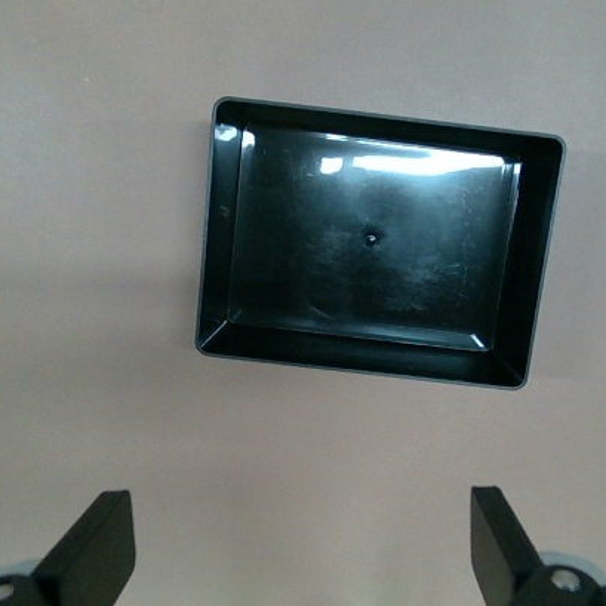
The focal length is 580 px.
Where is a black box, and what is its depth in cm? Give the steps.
Position in the image: (357, 351)
Edge pixels: (206, 224), (544, 265)
Span in the image = √((544 - 206)² + (265 - 224)²) = 340 px
Physical span ≈ 33.6 cm
Distance = focal length · physical span / span in the image = 580 · 33.6 / 340 = 57.3 cm
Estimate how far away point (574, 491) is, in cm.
67.1
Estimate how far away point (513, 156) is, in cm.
59.9
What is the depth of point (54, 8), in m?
0.597
